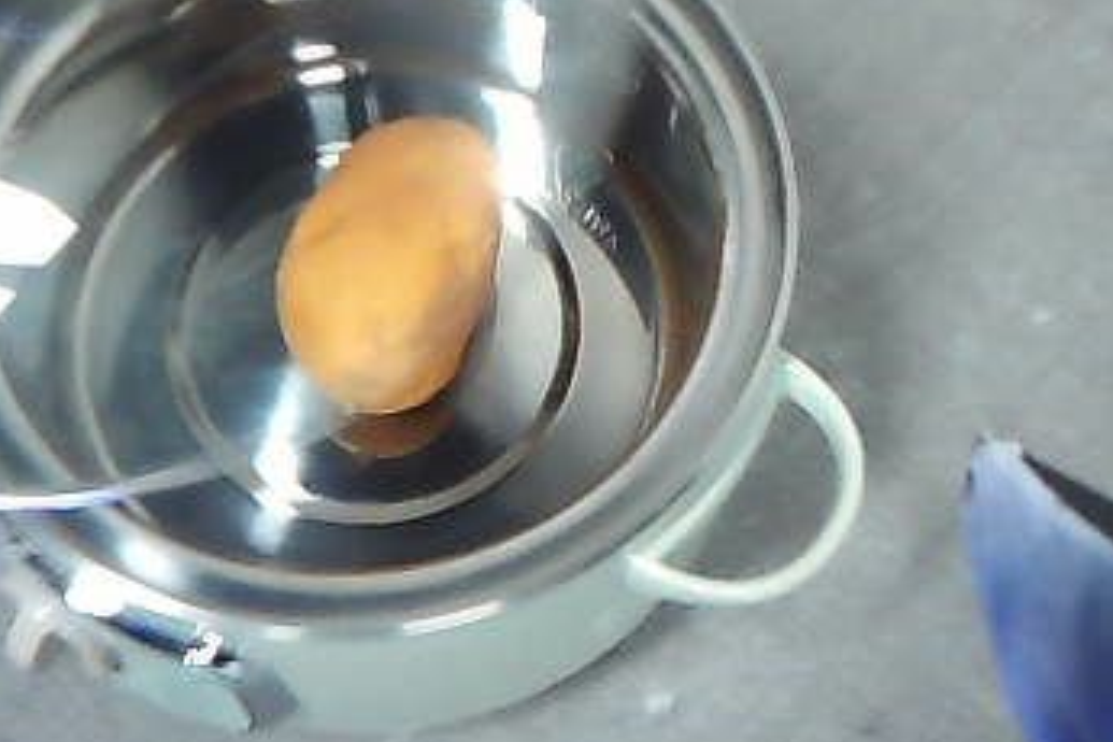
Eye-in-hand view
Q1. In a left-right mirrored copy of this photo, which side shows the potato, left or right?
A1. Right.

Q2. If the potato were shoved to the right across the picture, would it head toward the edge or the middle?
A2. The middle.

